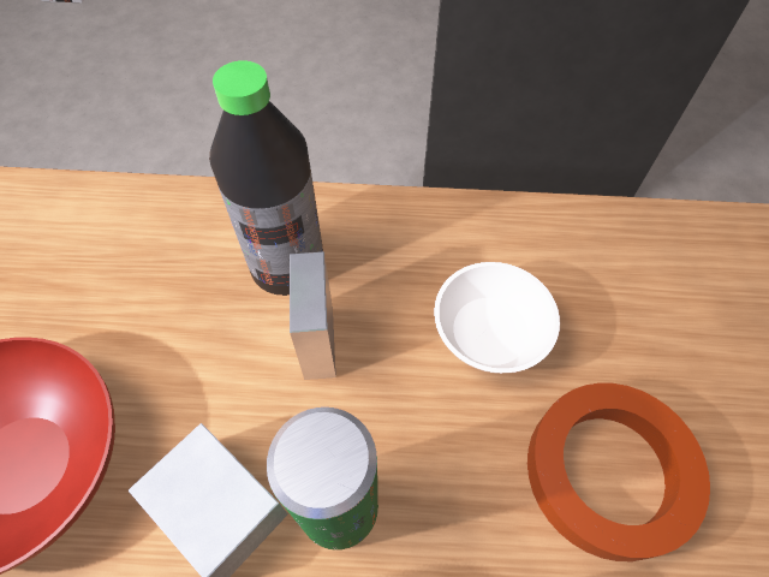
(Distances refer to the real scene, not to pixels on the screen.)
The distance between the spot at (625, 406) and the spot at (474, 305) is 13.2 cm.
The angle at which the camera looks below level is 60°.
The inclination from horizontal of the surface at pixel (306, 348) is 90°.
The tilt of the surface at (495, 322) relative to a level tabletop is 0°.
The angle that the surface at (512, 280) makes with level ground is 64°.
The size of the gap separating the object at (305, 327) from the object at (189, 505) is 7.4 cm.
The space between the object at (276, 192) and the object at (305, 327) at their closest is 1.7 cm.
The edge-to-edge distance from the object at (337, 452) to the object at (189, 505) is 0.7 cm.
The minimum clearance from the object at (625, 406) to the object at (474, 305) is 2.8 cm.
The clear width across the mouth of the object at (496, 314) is 8.6 cm.
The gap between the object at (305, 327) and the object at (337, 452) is 6.7 cm.
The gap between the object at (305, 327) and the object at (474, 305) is 7.6 cm.
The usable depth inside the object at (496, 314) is 2.7 cm.
